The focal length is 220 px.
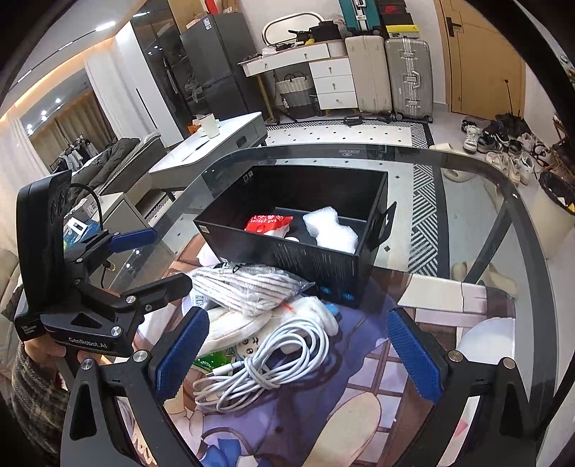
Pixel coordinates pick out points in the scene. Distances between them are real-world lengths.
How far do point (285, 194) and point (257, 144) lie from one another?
1055 mm

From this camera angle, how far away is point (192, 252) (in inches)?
11.39

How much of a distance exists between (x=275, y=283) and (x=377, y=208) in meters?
0.102

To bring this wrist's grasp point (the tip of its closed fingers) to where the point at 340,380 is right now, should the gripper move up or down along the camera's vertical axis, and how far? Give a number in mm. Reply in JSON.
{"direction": "down", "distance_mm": 66}

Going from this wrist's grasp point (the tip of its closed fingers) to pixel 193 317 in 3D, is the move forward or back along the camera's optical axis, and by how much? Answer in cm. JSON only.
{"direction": "back", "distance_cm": 3.8}

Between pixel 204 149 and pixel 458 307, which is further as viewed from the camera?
pixel 204 149

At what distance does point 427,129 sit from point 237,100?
177.1 cm

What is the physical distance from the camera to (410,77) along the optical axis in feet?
3.578

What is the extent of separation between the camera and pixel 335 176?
0.207 metres

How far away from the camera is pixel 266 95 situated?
186.6cm

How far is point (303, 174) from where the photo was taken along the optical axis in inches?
8.85

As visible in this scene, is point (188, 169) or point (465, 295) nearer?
point (465, 295)

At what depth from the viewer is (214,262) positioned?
0.264 m

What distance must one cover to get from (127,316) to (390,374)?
191 mm

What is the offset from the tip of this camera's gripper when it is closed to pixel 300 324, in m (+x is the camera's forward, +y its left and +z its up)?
(0.033, -0.001, -0.021)

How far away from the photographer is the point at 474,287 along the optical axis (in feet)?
0.526

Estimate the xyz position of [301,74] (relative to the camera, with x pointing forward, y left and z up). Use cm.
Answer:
(154.3, -2.8, 158.5)

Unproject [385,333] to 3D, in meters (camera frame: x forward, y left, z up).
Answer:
(0.162, -0.072, -0.070)

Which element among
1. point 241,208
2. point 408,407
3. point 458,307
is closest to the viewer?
point 408,407

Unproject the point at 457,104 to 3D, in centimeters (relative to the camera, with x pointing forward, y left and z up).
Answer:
(135.4, -153.5, 139.5)

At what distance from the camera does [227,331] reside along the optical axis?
0.162 metres

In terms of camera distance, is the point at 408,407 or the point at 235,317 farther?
the point at 235,317

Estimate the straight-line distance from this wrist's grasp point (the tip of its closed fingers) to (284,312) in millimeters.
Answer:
50

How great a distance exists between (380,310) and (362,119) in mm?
1835

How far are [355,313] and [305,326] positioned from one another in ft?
0.161

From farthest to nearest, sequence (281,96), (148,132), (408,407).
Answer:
1. (148,132)
2. (281,96)
3. (408,407)

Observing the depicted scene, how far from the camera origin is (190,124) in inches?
90.79
